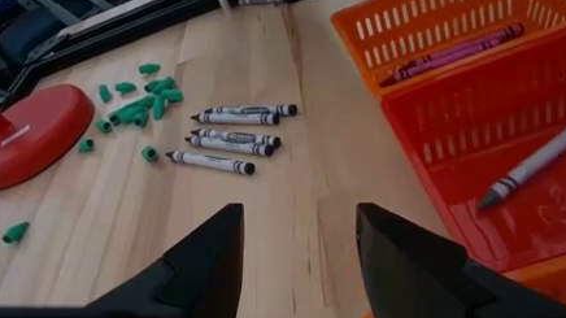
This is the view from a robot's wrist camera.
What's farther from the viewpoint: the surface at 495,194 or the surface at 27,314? The surface at 495,194.
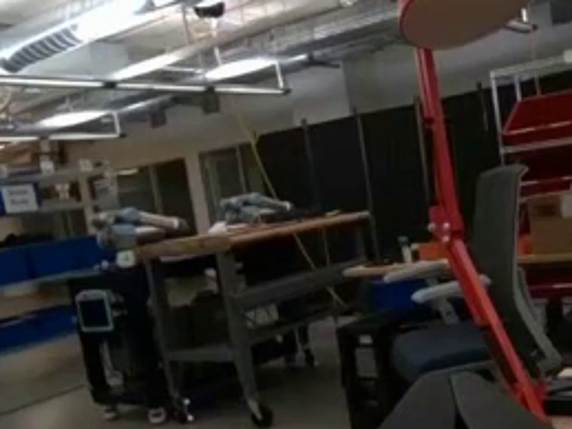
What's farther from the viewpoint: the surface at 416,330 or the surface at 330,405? The surface at 330,405.
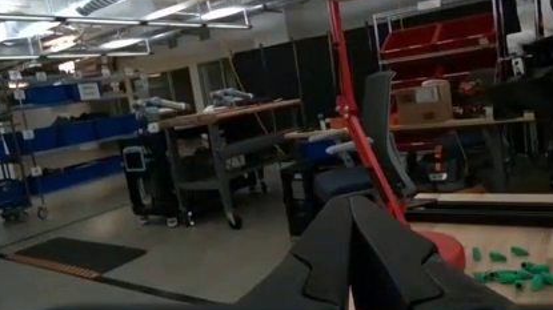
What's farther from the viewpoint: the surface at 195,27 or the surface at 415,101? The surface at 195,27.
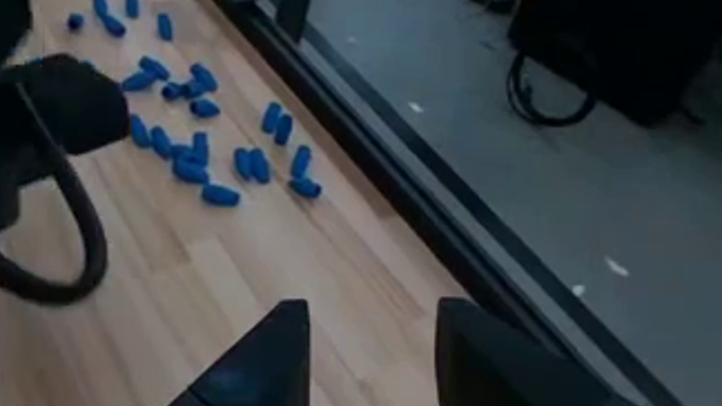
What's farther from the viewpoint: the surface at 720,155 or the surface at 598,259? The surface at 720,155.
